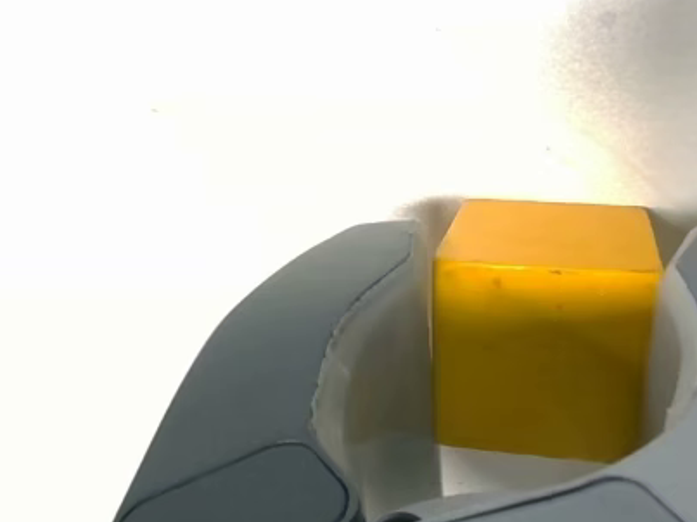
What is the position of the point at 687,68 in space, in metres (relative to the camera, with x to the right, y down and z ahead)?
(0.066, -0.037, 0.125)

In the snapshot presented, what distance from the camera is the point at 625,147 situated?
0.441 feet

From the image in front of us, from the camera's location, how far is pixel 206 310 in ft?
0.61

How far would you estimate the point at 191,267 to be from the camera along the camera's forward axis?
0.18 m

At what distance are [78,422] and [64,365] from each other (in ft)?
0.07

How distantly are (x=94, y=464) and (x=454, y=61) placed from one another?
0.17 meters

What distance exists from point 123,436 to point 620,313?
163 mm

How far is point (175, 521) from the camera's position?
7.2 centimetres

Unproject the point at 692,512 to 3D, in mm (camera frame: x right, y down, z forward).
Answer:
(31, 23, 56)

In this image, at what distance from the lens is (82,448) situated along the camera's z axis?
22.2 centimetres

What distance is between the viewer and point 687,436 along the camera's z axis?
0.06m

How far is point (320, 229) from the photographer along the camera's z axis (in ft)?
0.54

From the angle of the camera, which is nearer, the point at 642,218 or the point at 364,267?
the point at 364,267

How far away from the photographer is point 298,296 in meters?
0.10

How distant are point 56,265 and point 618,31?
6.12 inches

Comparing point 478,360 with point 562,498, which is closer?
point 562,498

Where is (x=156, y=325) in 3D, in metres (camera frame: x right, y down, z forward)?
(-0.053, 0.018, 0.193)

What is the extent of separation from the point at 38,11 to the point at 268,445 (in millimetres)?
132

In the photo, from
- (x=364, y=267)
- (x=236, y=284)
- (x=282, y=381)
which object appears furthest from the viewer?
(x=236, y=284)

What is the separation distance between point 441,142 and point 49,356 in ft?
0.45

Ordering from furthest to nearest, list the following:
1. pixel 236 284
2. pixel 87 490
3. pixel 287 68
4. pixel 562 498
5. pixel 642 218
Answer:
pixel 87 490 > pixel 236 284 > pixel 287 68 > pixel 642 218 > pixel 562 498

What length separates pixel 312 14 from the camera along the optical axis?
0.14 metres

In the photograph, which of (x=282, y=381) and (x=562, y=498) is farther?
(x=282, y=381)
